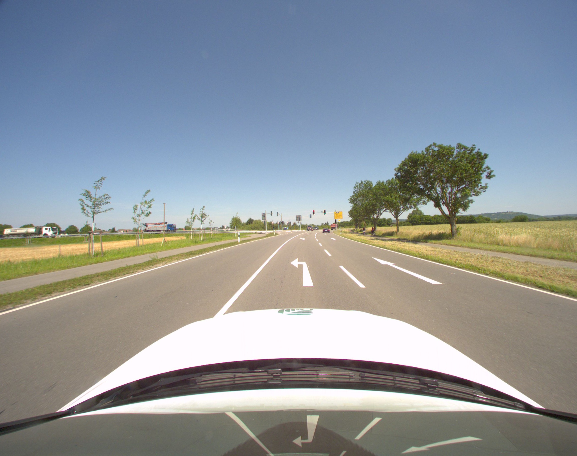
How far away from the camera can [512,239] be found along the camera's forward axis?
50.0 ft

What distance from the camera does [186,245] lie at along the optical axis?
22.7 metres

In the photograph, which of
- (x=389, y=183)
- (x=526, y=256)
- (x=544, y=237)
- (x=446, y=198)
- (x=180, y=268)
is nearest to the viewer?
(x=180, y=268)

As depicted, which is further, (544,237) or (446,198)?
(446,198)

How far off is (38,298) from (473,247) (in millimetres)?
21646

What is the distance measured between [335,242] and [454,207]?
11958 mm

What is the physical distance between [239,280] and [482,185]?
22.2 m

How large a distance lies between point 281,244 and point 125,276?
13069 mm

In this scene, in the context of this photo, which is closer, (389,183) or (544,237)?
(544,237)

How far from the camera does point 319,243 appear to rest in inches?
780

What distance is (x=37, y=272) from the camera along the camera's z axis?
32.0ft

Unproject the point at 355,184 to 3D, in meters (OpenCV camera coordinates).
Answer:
(14.62, -9.63, 50.01)

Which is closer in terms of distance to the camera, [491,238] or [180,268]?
[180,268]

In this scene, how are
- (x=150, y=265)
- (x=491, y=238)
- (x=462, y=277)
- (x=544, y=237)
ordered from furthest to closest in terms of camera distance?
1. (x=491, y=238)
2. (x=544, y=237)
3. (x=150, y=265)
4. (x=462, y=277)

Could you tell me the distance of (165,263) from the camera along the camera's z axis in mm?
9562

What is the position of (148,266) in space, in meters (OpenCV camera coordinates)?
(-6.08, 1.64, 9.08)

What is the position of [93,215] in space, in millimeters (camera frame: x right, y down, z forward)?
(-13397, -740, 14551)

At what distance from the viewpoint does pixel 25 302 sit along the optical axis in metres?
4.60

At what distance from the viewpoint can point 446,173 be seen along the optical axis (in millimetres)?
18870

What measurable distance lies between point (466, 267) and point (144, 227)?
3319 inches

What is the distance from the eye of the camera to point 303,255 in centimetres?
1162

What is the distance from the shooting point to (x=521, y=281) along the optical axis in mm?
5845

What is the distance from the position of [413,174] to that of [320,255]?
59.7 ft
